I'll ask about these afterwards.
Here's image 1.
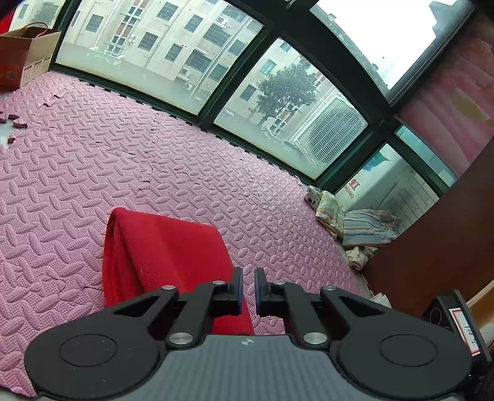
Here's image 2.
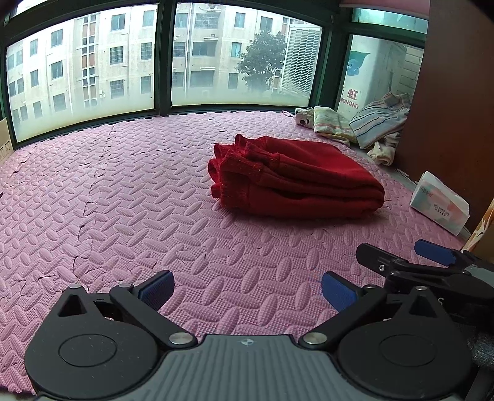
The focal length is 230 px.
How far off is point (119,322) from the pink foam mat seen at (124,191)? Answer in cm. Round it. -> It comes to 30 centimeters.
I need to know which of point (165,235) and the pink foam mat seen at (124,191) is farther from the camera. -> The pink foam mat seen at (124,191) is more distant.
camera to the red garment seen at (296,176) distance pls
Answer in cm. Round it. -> Roughly 28 centimeters from the viewpoint.
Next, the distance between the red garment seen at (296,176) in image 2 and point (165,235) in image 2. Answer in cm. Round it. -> approx 17 centimeters
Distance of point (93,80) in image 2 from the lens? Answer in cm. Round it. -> Roughly 51 centimeters from the viewpoint.
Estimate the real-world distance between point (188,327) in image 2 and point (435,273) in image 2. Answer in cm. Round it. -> The distance is about 19 centimeters.
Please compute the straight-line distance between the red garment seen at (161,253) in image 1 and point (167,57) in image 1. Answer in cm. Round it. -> They're about 62 centimeters apart.
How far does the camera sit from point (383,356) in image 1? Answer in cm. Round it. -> Somewhere near 5 centimeters.
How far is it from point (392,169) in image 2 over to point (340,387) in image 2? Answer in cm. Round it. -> roughly 61 centimeters
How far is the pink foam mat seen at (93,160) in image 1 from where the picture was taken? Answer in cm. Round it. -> Approximately 32 centimeters.
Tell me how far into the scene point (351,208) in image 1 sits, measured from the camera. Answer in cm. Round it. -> I'd say 118 centimeters.
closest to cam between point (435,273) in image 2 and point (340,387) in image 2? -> Point (340,387) in image 2, it seems.
